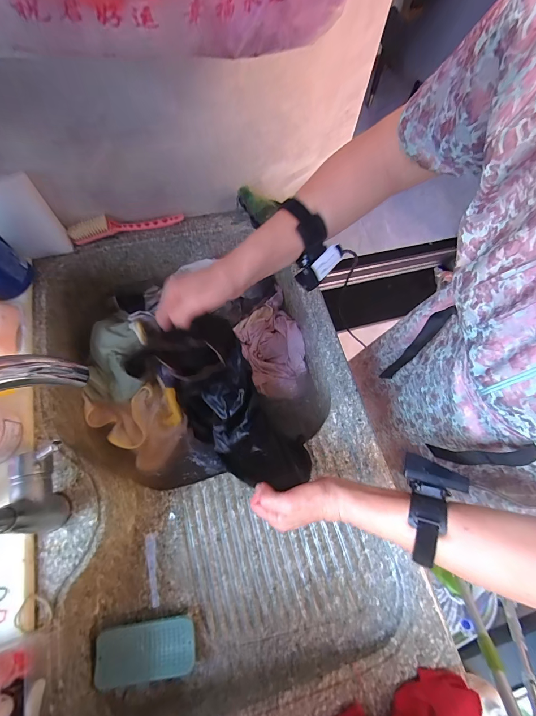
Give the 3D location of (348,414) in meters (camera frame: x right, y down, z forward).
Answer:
(0.136, 0.096, 0.534)

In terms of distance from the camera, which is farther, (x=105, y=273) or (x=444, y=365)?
(x=105, y=273)

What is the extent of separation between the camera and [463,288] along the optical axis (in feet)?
0.936

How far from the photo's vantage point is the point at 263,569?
1.609ft

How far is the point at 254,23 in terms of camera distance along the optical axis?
275 millimetres

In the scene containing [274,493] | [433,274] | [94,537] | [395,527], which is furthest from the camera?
[433,274]

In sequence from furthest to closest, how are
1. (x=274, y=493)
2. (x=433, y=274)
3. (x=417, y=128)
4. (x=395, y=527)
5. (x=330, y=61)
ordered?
(x=433, y=274) → (x=330, y=61) → (x=274, y=493) → (x=395, y=527) → (x=417, y=128)

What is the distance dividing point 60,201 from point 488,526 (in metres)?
0.781

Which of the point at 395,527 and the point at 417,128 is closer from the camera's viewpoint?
the point at 417,128

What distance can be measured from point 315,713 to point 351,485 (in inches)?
11.46

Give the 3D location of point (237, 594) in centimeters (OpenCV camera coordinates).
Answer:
(-4.7, 36.9, 48.7)

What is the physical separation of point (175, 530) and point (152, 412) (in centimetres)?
22.3

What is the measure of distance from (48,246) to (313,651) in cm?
80.7

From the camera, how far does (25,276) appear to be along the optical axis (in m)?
0.559

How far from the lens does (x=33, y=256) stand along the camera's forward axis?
607 millimetres

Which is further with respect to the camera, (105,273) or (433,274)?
(433,274)

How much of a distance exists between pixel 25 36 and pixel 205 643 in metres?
0.716

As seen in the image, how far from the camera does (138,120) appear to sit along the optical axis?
1.616ft

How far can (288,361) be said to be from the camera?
0.684 m

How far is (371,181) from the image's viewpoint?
38.3cm

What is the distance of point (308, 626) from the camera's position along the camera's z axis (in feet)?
1.497

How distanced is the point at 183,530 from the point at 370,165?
1.965 feet

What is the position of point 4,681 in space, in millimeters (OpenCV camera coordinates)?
(-287, 353, 339)
